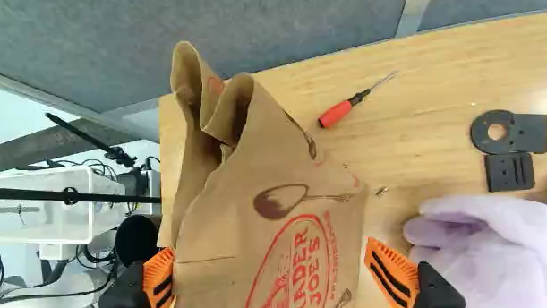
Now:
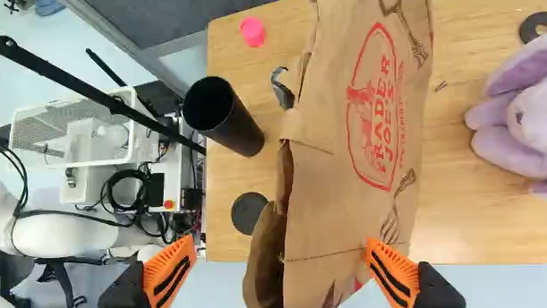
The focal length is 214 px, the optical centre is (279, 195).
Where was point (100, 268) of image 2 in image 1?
hidden
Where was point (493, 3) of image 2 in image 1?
[445, 95]
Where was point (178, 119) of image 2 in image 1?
[147, 172]
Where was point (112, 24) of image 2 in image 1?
[63, 99]
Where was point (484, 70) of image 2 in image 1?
[427, 175]
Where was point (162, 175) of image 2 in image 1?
hidden
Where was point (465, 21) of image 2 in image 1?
[411, 118]
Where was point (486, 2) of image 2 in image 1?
[437, 94]
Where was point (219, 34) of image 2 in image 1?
[170, 112]
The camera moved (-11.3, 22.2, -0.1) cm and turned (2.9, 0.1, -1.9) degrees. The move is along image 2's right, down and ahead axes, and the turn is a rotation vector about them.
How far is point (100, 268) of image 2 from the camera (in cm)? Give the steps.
In image 1: hidden, so can't triangulate
Estimated depth ≈ 147.7 cm
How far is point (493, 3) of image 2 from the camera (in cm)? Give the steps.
In image 1: (445, 95)
Lens distortion: too large to triangulate
Estimated depth ≈ 38.3 cm
